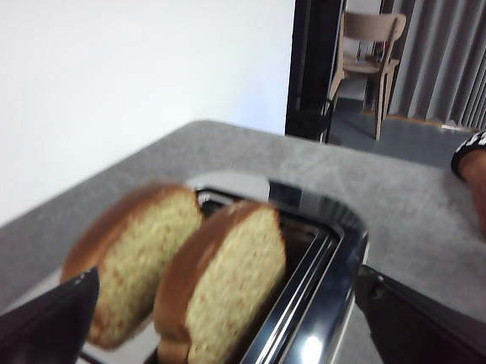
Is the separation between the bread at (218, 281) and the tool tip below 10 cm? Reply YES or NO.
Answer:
YES.
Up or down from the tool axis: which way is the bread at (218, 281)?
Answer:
Down.
